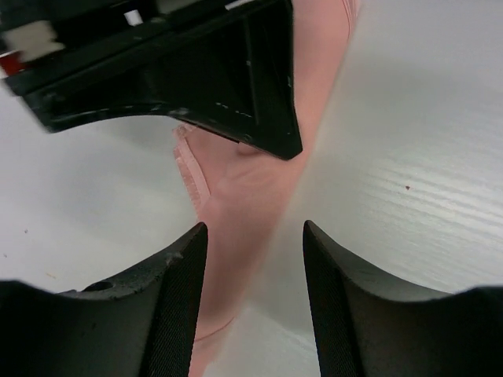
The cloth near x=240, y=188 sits 0.032 m from the gripper's fingertips.
